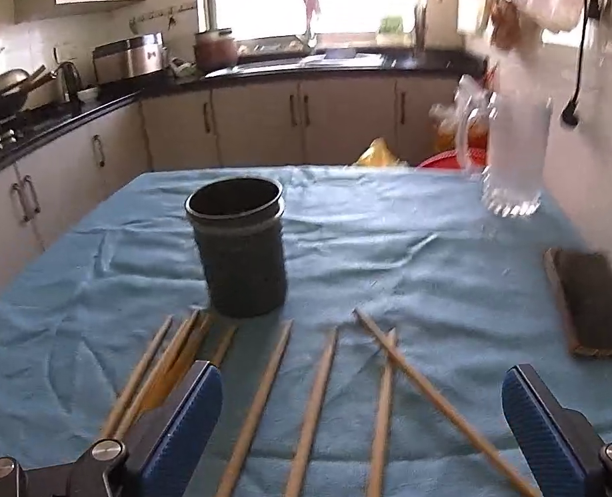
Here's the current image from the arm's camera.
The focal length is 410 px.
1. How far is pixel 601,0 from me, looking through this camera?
16.9 in
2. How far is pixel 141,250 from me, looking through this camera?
18.7 in
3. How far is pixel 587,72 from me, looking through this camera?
21.4 in
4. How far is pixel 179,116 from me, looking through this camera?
64.3 in
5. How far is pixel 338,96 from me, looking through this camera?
57.9 in
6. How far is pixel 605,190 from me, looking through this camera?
20.5 in
